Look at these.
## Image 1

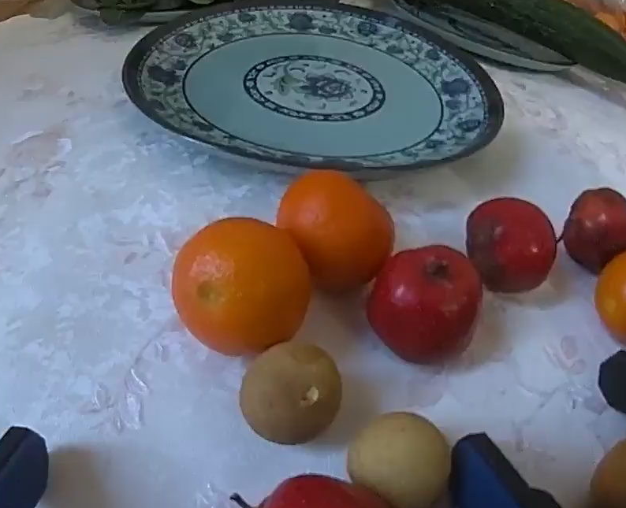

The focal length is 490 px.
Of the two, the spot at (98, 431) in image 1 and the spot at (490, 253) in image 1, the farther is the spot at (490, 253) in image 1.
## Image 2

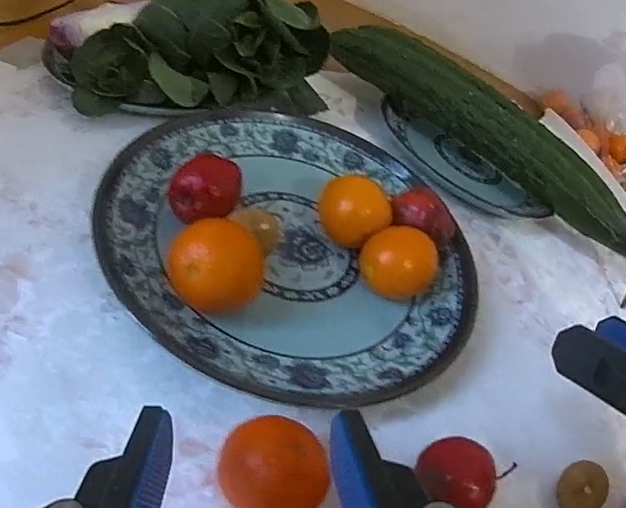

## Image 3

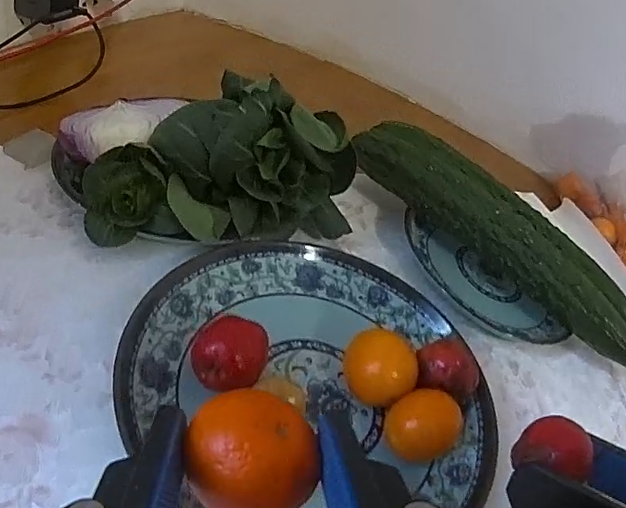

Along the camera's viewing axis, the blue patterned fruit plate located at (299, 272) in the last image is 0.26 metres out.
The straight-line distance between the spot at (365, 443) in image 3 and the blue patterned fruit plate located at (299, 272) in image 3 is 0.10 metres.
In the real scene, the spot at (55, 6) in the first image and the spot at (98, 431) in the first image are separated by 0.36 metres, point to point.
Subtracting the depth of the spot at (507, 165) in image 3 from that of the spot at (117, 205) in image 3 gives -0.29 metres.
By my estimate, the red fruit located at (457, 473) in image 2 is 0.14 metres from the camera.
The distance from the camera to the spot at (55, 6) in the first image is 0.32 metres.
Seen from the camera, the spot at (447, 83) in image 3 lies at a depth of 0.55 metres.
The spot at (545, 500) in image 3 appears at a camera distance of 0.13 metres.
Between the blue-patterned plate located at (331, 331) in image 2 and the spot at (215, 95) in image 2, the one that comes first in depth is the blue-patterned plate located at (331, 331) in image 2.
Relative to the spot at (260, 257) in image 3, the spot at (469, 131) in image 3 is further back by 0.32 metres.
